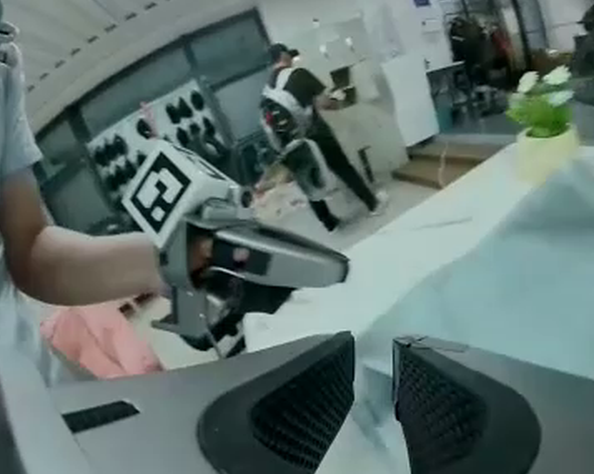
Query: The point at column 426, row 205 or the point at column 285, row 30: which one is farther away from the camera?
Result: the point at column 285, row 30
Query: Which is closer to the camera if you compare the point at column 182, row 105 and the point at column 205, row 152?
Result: the point at column 205, row 152
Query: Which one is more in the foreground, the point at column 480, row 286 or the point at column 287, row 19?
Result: the point at column 480, row 286
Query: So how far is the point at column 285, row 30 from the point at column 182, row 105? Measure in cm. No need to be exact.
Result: 147 cm
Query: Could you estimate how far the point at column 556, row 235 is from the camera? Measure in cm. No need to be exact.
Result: 19 cm
